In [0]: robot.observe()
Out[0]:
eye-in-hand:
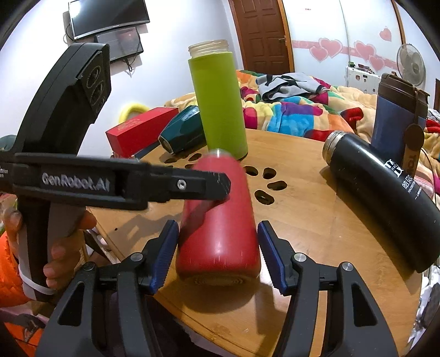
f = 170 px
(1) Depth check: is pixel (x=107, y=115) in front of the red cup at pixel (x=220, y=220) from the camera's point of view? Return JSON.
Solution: {"answer": false}
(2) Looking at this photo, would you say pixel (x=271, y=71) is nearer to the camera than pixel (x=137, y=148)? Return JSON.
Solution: {"answer": false}
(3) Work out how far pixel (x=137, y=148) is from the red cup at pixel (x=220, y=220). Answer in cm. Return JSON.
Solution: {"answer_cm": 53.9}
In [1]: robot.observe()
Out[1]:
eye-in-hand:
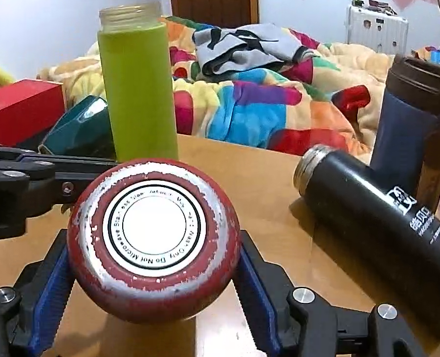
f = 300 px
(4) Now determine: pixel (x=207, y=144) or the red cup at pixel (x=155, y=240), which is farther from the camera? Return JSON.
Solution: {"answer": "pixel (x=207, y=144)"}
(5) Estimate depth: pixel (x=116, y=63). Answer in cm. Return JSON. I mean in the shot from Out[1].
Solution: {"answer_cm": 22.3}
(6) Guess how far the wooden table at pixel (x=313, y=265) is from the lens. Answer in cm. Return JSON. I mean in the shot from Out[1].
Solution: {"answer_cm": 23.6}
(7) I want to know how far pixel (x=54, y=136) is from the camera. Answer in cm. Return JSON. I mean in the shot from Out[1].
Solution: {"answer_cm": 29.3}
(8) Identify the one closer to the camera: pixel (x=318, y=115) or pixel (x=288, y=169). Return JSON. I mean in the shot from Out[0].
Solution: {"answer": "pixel (x=288, y=169)"}
